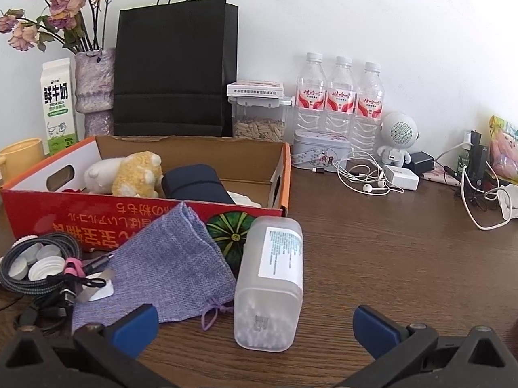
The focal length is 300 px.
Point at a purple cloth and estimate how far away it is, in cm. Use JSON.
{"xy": [171, 266], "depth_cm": 24.5}
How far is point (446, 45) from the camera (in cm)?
47.5
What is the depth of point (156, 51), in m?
0.496
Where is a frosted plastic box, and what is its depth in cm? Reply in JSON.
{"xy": [268, 298], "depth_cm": 17.1}
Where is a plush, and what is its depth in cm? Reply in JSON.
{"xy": [138, 179], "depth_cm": 33.9}
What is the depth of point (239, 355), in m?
0.199
